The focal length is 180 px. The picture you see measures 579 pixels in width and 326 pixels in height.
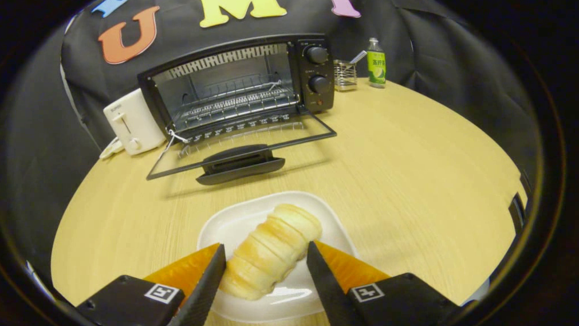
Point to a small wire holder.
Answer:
(345,75)

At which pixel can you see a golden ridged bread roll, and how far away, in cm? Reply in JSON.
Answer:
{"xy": [269, 250], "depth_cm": 12.1}

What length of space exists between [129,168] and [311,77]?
0.417 m

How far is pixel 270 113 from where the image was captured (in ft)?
1.048

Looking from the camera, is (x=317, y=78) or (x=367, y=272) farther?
(x=317, y=78)

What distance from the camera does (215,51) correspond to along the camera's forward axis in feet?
0.708

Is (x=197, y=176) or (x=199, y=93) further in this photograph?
(x=199, y=93)

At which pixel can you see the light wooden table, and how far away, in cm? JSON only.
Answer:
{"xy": [412, 181], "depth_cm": 19.5}

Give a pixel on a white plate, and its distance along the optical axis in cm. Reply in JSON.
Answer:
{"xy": [240, 221], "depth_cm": 17.3}

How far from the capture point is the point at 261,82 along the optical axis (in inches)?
18.14

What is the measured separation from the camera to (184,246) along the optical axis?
149 mm

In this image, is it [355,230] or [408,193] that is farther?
[408,193]

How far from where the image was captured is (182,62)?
0.686ft

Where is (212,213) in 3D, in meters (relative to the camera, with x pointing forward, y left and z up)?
(0.184, 0.084, -0.065)

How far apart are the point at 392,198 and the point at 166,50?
0.815 metres

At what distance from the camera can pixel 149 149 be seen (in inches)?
12.70

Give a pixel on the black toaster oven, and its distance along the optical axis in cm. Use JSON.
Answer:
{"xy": [312, 69], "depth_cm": 26.8}

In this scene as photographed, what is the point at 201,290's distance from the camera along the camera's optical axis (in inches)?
2.67

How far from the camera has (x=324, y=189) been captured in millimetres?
200

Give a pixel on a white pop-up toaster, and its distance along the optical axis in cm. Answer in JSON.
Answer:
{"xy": [132, 121], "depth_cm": 26.0}

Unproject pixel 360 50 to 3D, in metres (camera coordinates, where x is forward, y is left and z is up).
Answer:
(0.639, -0.345, 0.592)

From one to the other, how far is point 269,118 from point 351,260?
0.910ft

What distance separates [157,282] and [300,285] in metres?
0.106
